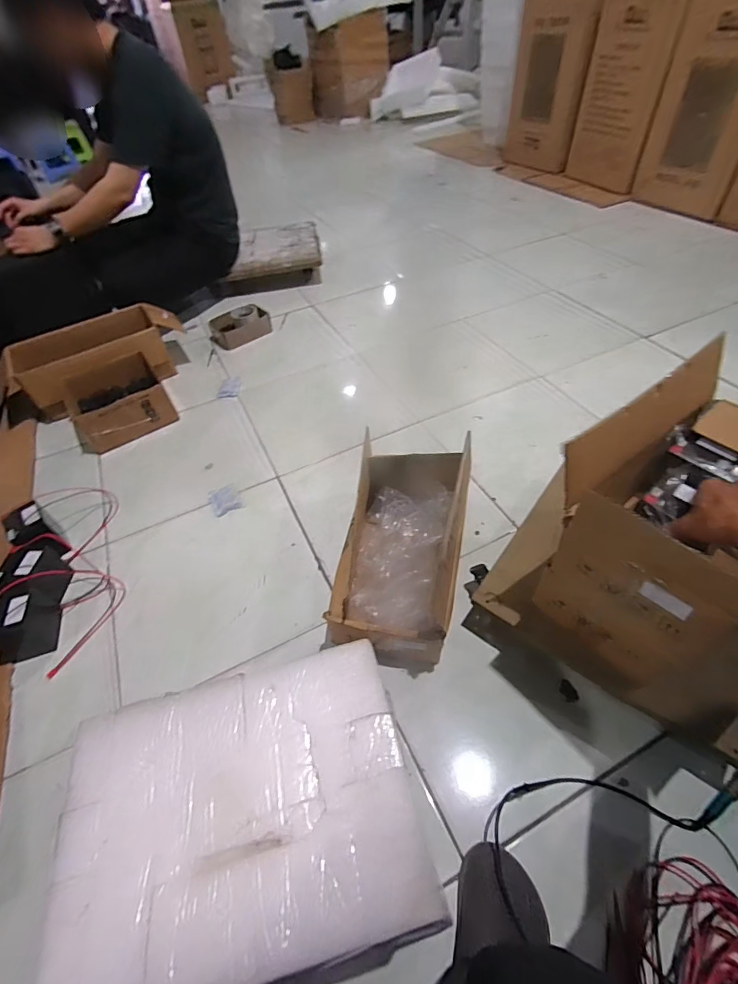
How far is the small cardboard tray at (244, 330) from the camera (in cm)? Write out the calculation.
Opposite edges: (210, 339), (270, 315)
Actual size ≈ 22.2 cm
Size in the image = √((270 − 210)² + (339 − 315)²) = 65 px
Focal length ≈ 430 px
Depth = focal length × actual size / size in the image = 430 × 22.2 / 65 = 146.9 cm
